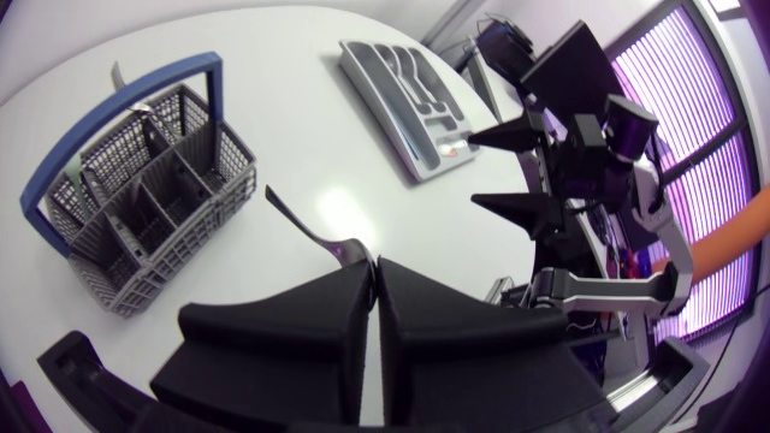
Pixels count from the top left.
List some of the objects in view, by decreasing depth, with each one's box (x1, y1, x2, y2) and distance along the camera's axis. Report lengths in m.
- black monitor: [521, 20, 623, 125]; 0.919 m
- gray cutlery tray: [340, 41, 480, 182]; 0.604 m

